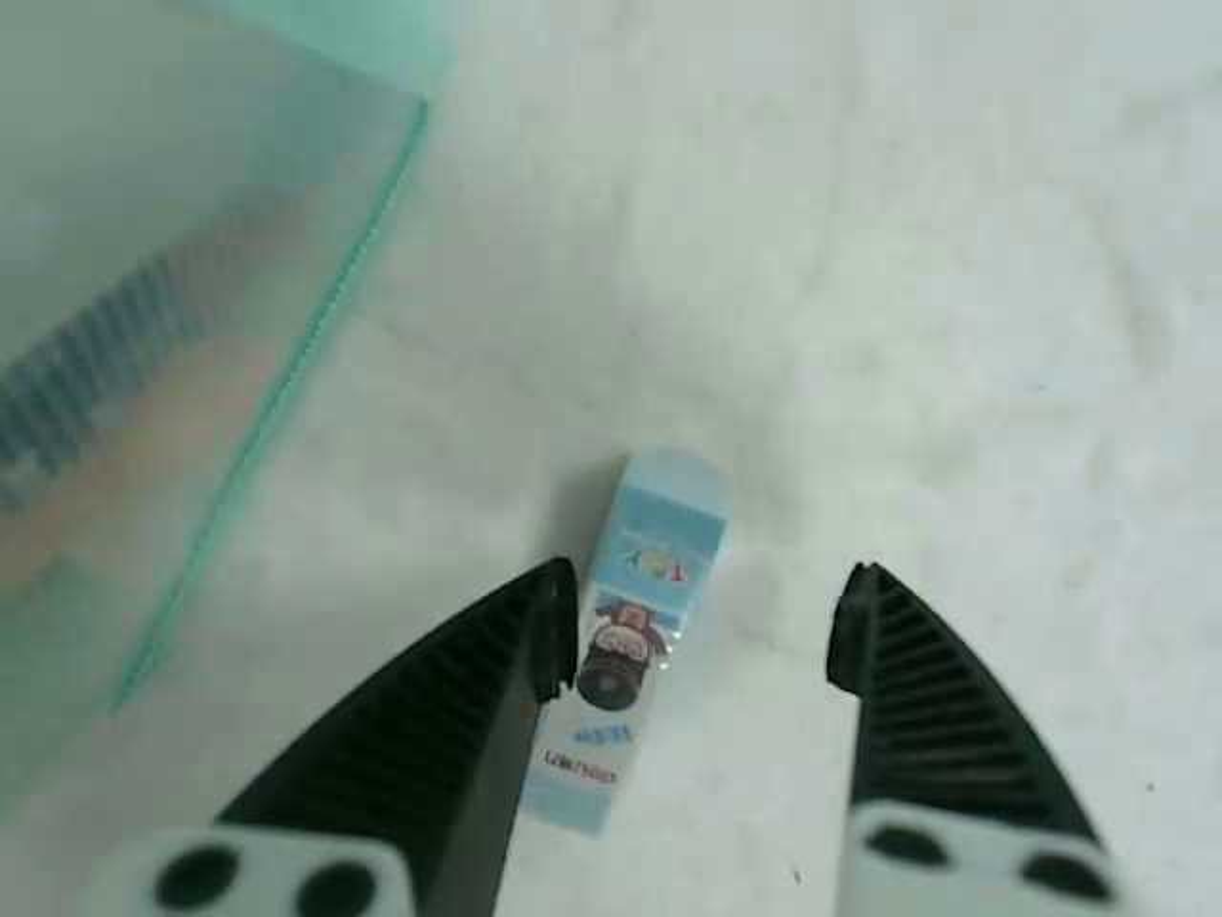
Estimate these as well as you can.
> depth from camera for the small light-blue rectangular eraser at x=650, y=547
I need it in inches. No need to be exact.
5 inches
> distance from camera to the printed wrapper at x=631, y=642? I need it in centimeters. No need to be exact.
13 centimeters
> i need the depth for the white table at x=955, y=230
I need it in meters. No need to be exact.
0.13 meters
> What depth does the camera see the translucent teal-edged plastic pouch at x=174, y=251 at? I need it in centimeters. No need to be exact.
14 centimeters
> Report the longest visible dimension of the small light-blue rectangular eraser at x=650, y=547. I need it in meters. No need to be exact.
0.07 meters
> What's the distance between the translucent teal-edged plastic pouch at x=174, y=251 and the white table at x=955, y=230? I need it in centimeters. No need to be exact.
12 centimeters
